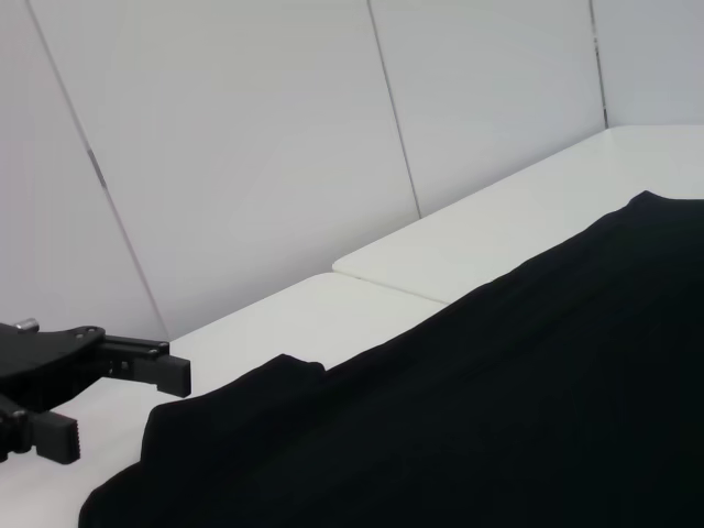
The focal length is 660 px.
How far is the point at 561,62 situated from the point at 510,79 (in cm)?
10.0

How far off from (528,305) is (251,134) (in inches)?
16.33

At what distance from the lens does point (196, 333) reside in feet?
2.493

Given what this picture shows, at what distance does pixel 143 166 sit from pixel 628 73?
74.2 centimetres

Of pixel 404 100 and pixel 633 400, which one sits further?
pixel 404 100

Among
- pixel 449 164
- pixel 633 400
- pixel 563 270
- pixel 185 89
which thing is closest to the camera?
pixel 633 400

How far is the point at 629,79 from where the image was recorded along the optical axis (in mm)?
1046

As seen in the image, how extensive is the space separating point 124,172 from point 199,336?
0.205 m

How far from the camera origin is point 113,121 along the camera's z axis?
747mm

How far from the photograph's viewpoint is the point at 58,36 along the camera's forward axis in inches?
27.71

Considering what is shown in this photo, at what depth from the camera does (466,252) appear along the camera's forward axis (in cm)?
76.8

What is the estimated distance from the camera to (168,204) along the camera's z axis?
79.1cm

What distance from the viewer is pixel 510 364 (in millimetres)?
509

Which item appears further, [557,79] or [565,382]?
[557,79]

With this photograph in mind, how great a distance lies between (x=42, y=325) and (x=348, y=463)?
1.514 feet

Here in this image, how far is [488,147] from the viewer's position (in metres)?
1.015

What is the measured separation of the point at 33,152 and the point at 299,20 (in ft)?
1.140

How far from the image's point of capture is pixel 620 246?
66.1 centimetres

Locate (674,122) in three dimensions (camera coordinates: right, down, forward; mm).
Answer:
(484, -220, 1028)

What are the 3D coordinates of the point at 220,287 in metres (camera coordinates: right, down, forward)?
(-0.173, 0.027, 0.838)

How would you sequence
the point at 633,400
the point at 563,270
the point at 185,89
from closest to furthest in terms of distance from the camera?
the point at 633,400
the point at 563,270
the point at 185,89

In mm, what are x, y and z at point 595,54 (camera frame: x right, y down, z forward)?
(376, -336, 1066)

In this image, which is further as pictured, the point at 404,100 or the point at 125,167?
the point at 404,100
